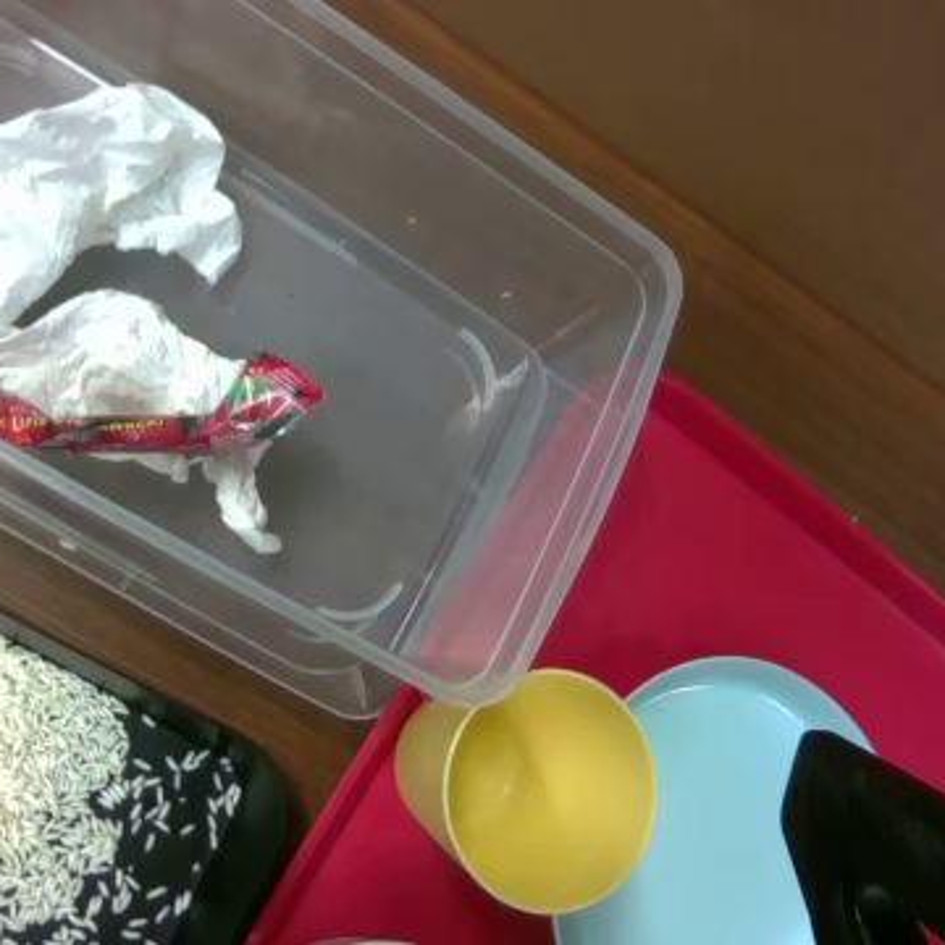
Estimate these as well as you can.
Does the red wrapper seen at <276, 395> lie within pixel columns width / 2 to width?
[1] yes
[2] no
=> 2
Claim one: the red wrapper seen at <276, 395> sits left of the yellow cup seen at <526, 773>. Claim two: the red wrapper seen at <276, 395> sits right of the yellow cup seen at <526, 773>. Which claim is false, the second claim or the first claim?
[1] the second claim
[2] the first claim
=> 1
